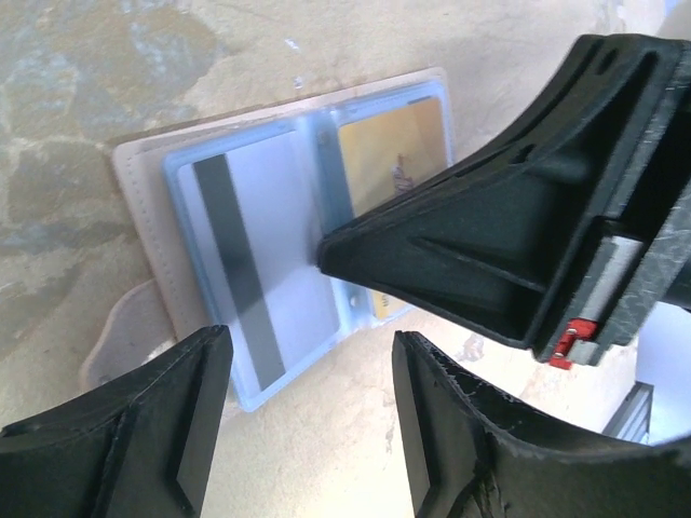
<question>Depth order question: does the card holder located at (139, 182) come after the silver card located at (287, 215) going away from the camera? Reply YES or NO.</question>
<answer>NO.</answer>
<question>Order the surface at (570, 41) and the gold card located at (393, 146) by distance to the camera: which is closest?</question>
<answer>gold card located at (393, 146)</answer>
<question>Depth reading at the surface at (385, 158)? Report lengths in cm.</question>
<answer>19.1</answer>
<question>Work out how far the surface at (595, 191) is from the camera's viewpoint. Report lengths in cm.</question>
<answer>13.8</answer>
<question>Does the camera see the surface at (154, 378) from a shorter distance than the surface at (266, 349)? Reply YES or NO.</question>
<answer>YES.</answer>
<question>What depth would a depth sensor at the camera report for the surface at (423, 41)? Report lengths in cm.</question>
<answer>21.9</answer>
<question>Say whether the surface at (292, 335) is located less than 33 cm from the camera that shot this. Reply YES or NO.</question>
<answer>YES.</answer>
